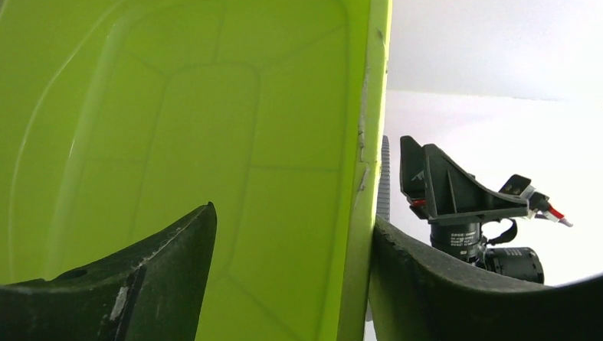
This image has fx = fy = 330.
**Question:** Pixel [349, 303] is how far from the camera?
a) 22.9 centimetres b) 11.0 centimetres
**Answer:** b

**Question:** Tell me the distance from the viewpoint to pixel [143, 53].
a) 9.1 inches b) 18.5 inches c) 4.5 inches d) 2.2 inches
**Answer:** a

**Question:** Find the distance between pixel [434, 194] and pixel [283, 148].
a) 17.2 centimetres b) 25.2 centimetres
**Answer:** b

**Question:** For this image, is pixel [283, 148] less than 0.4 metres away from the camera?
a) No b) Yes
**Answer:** b

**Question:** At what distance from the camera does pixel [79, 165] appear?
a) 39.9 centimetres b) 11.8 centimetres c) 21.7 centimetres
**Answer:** c

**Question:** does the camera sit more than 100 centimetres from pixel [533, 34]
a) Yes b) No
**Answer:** b

